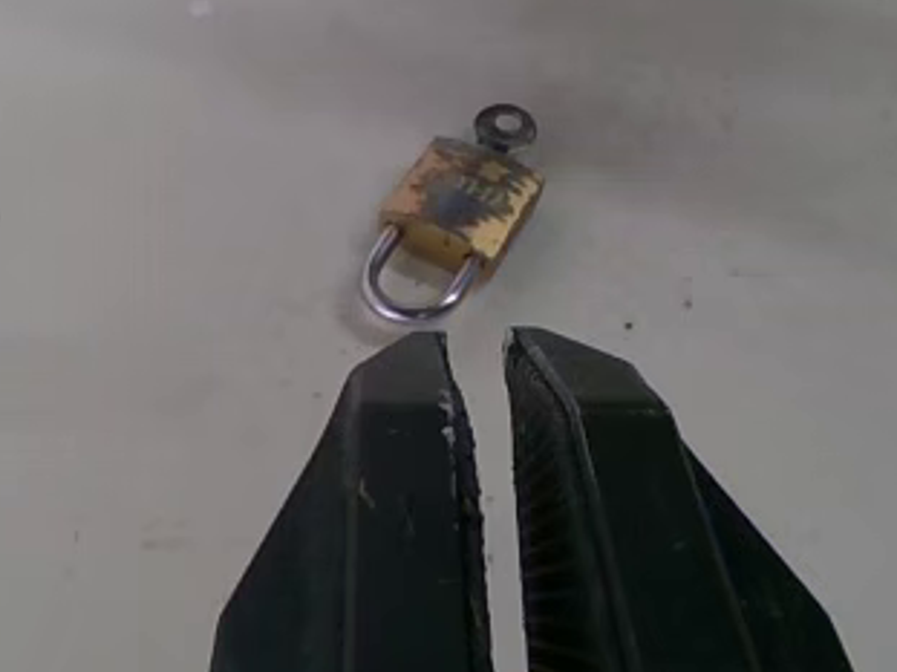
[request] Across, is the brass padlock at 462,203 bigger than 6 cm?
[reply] no
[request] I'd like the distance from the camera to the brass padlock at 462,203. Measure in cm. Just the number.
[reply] 20.8
